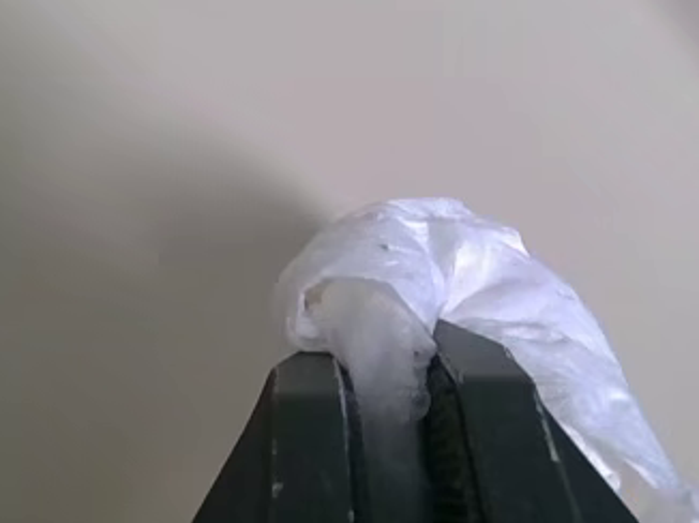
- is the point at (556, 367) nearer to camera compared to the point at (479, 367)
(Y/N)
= N
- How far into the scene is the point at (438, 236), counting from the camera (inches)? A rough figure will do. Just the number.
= 4
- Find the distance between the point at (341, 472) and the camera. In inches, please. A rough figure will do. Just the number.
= 3
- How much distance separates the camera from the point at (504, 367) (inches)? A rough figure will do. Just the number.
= 3
